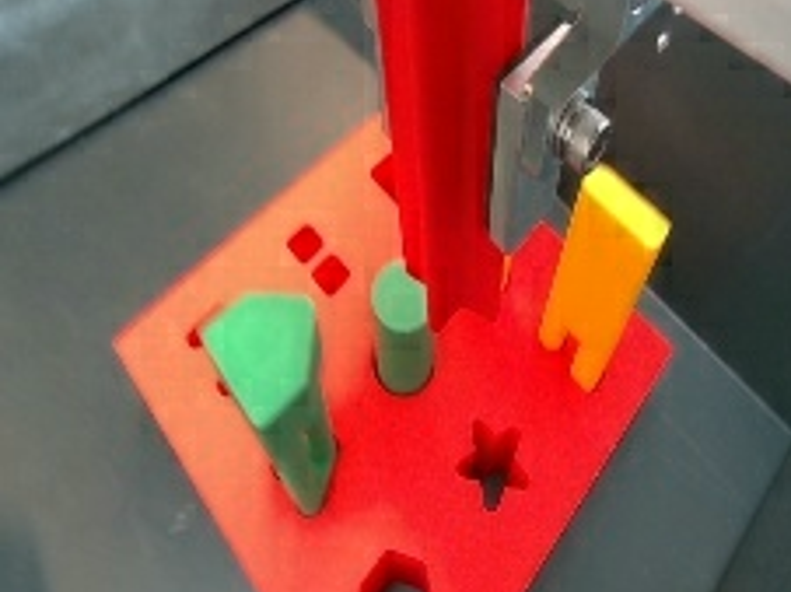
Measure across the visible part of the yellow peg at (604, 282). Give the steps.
Actual span ≈ 3.8 cm
Edges: (561, 263), (634, 296)
Apparent span = √((634 − 561)² + (296 − 263)²) = 80 px
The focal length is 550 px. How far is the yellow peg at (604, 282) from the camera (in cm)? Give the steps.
Distance = focal length × actual span / apparent span = 550 × 3.8 / 80 = 26.1 cm
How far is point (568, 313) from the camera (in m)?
0.289
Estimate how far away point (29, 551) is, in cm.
30.4
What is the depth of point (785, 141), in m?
0.295
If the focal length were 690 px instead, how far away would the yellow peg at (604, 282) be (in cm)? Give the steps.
Distance = focal length × actual span / apparent span = 690 × 3.8 / 80 = 32.8 cm
